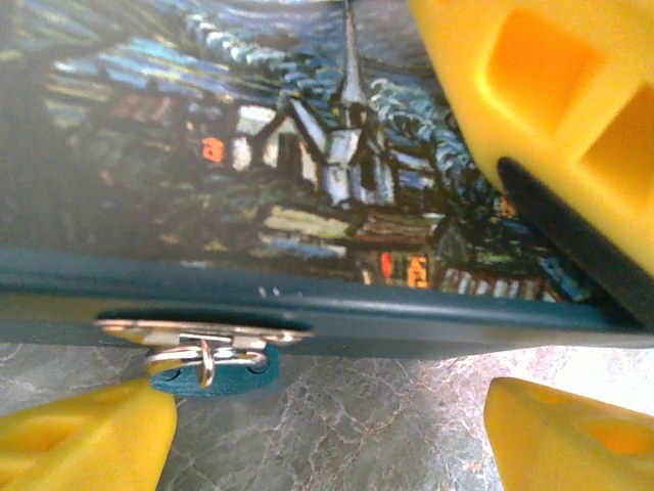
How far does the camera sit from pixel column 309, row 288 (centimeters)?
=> That's 3.7 centimeters.
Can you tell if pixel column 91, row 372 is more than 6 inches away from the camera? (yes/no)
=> no
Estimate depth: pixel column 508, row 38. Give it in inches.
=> Somewhere near 1.4 inches.
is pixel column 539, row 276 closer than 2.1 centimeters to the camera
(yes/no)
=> no
